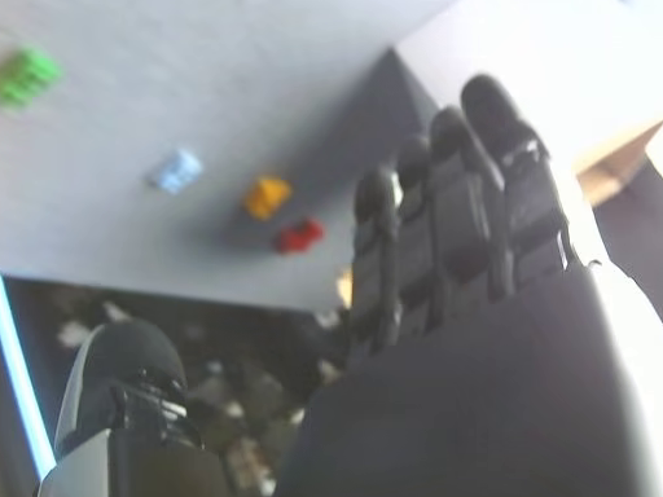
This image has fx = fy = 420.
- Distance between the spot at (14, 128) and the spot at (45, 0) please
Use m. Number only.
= 0.082
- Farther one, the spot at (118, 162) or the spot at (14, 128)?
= spot at (118, 162)
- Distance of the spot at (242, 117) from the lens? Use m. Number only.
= 0.332
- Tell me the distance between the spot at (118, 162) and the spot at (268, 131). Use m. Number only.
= 0.109
